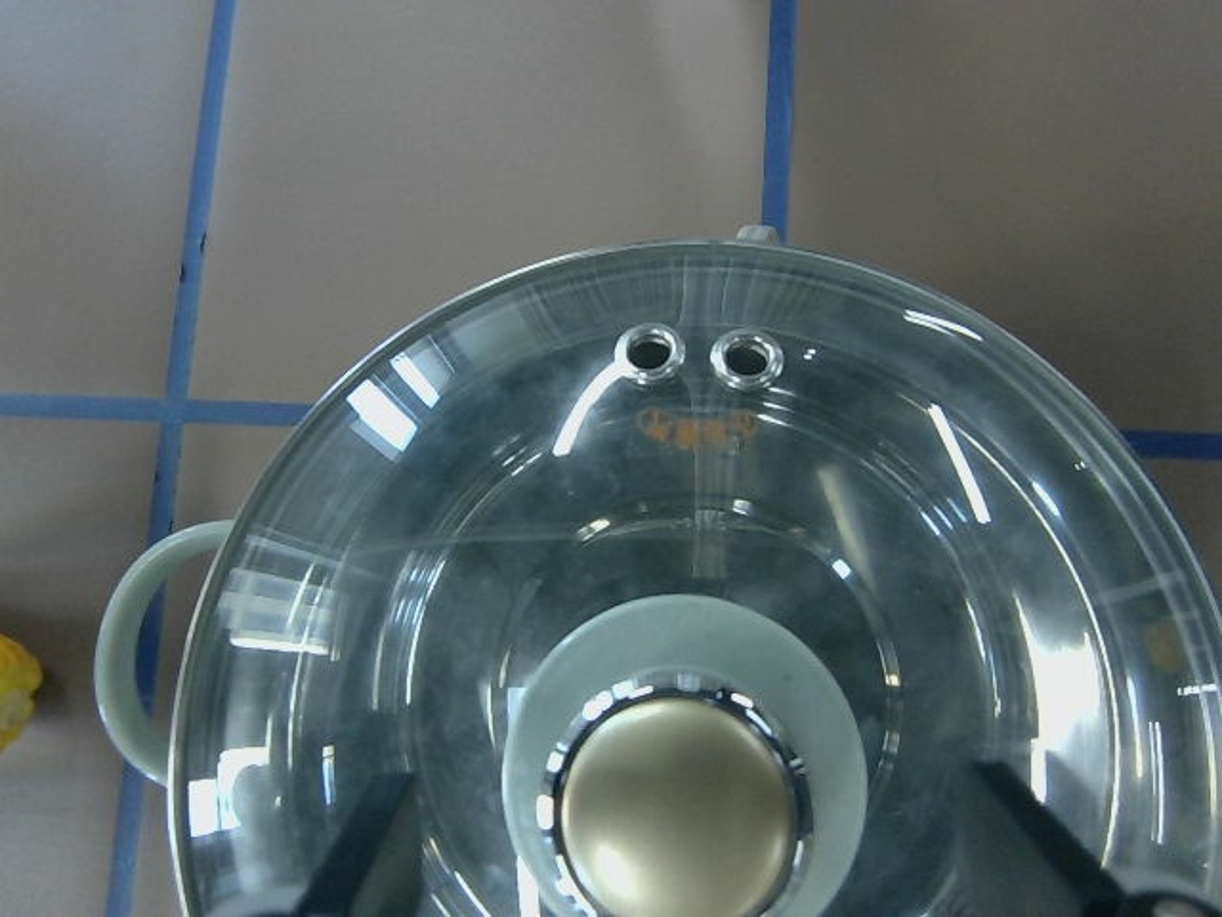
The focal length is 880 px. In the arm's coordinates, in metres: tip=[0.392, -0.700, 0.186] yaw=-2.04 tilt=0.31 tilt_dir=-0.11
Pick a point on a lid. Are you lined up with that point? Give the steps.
Lid: pixel (739, 428)
Spot straight below the gripper: (682, 784)
Gap right in the image ≈ 0.014 m
Gap up in the image ≈ 0.073 m
Image right, in the arm's axes = (cos(yaw), sin(yaw)) = (cos(-2.04), sin(-2.04)) = (-0.452, -0.892)
Image up, in the arm's axes = (-sin(yaw), cos(yaw)) = (0.892, -0.452)
Move = gap right × image right + gap up × image up = 0.014 × (-0.452, -0.892) + 0.073 × (0.892, -0.452) = (0.059, -0.045) m
Goal = tip + move = (0.392, -0.700) + (0.059, -0.045) = (0.451, -0.745) m
Distance to move = √(0.059² + (-0.045)²) = 0.074 m
Lined up (within 0.02 m)? 0.074 ≥ 0.02, so no
